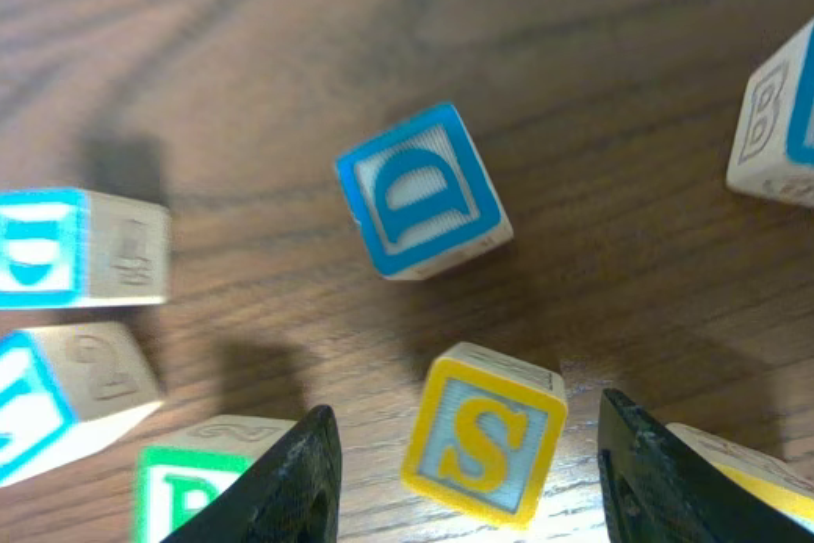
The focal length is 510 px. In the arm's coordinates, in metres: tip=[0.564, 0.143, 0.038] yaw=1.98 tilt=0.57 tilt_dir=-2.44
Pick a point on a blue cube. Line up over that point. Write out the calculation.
Blue cube: at (417, 183)
Where the gripper would land: (464, 430)
Gap right in the image ≈ -0.011 m
Gap up in the image ≈ 0.053 m
Image right, in the arm's axes = (cos(yaw), sin(yaw)) = (cos(1.98), sin(1.98)) = (-0.398, 0.917)
Image up, in the arm's axes = (-sin(yaw), cos(yaw)) = (-0.917, -0.398)
Move = gap right × image right + gap up × image up = -0.011 × (-0.398, 0.917) + 0.053 × (-0.917, -0.398) = (-0.044, -0.031) m
Target = tip + move = (0.564, 0.143) + (-0.044, -0.031) = (0.520, 0.112) m
Distance to move = √((-0.044)² + (-0.031)²) = 0.054 m
Lined up to begin with (within 0.02 m)? 0.054 ≥ 0.02, so no
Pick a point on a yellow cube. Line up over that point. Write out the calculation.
Yellow cube: at (493, 410)
Where the gripper would land: (464, 430)
Gap right in the image ≈ 0.006 m
Gap up in the image ≈ 0.004 m
Image right, in the arm's axes = (cos(yaw), sin(yaw)) = (cos(1.98), sin(1.98)) = (-0.398, 0.917)
Image up, in the arm's axes = (-sin(yaw), cos(yaw)) = (-0.917, -0.398)
Move = gap right × image right + gap up × image up = 0.006 × (-0.398, 0.917) + 0.004 × (-0.917, -0.398) = (-0.006, 0.004) m
Target = tip + move = (0.564, 0.143) + (-0.006, 0.004) = (0.558, 0.147) m
Distance to move = √((-0.006)² + 0.004²) = 0.007 m
Lined up to begin with (within 0.02 m)? 0.007 < 0.02, so yes
